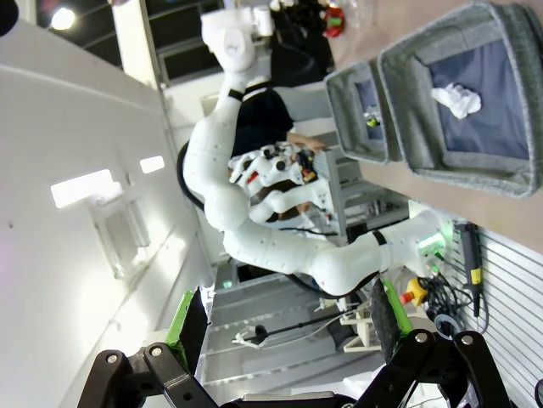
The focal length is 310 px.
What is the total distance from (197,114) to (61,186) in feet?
12.70

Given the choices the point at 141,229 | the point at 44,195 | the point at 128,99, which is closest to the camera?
the point at 44,195

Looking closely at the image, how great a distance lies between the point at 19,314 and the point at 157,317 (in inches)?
70.11

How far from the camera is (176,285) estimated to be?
12.200 ft

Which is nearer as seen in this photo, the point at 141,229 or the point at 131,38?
the point at 141,229

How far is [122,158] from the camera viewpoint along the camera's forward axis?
10.435ft

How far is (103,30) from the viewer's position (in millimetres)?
4750

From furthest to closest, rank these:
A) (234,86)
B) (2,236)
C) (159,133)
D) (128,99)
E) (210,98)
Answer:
(210,98), (159,133), (128,99), (2,236), (234,86)

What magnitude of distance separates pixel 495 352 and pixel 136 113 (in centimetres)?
448.9

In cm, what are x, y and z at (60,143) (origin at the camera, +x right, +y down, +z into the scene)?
(-165.3, -53.9, 202.9)

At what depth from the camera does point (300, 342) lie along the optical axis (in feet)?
14.59

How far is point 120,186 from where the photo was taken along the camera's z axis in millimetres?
2984

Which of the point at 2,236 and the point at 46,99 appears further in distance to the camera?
the point at 46,99

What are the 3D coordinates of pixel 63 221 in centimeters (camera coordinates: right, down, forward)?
(-146.3, 7.2, 186.6)

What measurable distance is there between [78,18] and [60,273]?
5.69m

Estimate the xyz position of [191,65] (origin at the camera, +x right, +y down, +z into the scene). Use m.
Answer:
(-1.473, -2.746, 5.311)

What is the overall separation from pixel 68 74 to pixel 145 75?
3154mm

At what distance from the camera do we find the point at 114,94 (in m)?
3.27

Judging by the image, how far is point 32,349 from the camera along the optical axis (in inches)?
47.76

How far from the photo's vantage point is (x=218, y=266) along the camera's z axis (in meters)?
5.79

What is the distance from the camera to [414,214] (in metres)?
0.94

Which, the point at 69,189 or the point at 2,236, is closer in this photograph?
the point at 2,236

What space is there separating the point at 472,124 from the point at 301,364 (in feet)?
14.59
